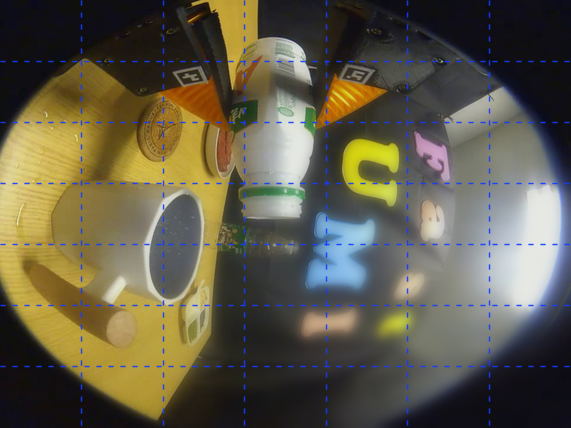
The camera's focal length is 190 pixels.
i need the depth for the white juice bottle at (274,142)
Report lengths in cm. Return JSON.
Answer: {"result_cm": 9.5}
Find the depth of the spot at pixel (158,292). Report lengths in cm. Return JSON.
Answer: {"result_cm": 6.8}
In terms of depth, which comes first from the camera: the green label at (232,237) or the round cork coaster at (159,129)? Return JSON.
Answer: {"result": "round cork coaster"}
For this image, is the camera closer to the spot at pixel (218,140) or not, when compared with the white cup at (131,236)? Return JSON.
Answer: {"result": false}
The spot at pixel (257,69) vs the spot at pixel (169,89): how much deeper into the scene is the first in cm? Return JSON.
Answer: {"result_cm": 3.1}
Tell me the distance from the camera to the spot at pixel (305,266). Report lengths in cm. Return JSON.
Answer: {"result_cm": 79.1}
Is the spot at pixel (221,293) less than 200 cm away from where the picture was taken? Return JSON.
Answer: {"result": true}
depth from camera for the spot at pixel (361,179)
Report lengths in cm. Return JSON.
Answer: {"result_cm": 80.2}
